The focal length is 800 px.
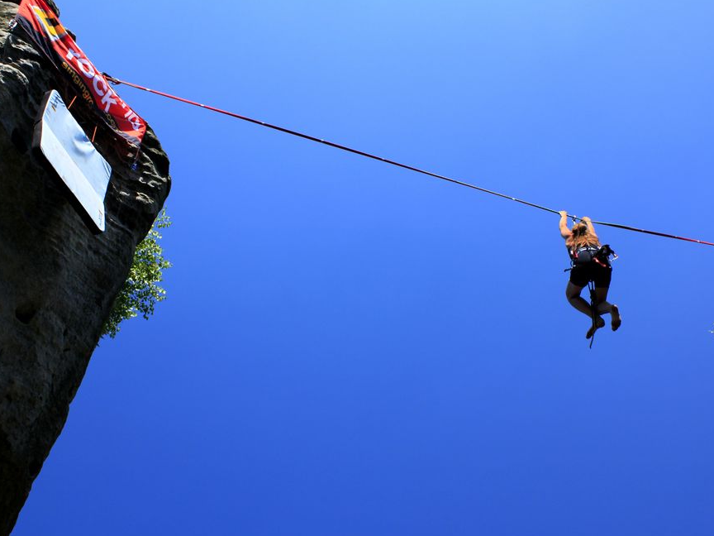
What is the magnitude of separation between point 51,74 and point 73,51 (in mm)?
562

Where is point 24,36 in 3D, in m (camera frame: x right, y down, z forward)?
(-4.12, -2.86, 10.07)

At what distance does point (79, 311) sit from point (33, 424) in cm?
156

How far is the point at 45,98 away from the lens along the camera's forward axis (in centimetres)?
964

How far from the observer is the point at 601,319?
12070 millimetres

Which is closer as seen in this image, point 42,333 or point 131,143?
point 42,333

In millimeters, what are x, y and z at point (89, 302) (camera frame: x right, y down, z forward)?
(-3410, 438, 10328)

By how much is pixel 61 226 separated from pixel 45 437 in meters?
2.54

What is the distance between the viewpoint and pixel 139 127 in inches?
454

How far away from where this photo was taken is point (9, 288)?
903cm

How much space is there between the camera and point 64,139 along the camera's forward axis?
967 cm

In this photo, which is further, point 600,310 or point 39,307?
point 600,310

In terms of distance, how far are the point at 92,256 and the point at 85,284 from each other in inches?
16.4

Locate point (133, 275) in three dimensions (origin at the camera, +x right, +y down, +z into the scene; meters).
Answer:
(-6.44, 0.23, 23.29)

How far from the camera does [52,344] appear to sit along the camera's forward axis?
9.59m

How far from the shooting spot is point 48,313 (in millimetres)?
9535

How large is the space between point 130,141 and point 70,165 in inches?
74.6

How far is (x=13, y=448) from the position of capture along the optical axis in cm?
884

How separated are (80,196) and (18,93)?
4.65 ft

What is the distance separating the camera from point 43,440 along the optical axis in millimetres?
9449

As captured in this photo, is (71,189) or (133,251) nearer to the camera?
(71,189)
